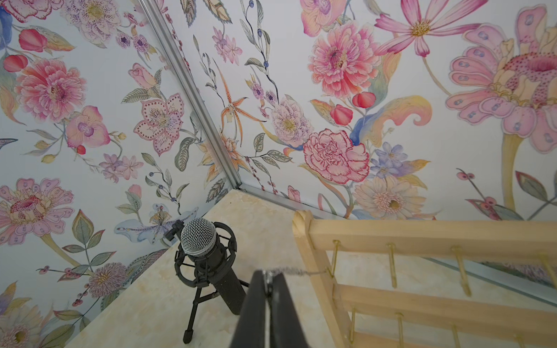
Query: The gold hook @ 331,272 or the spot at 358,10: which one is nearer the camera?
Result: the gold hook @ 331,272
Query: Distance of the spot at 367,49 from camera < 0.2 meters?
Result: nope
Query: Tell me the distance from the camera to the spot at 205,272.
Result: ~0.350 meters
Query: 0.24 meters — is the spot at 302,133 closer than that to the camera?
Result: nope
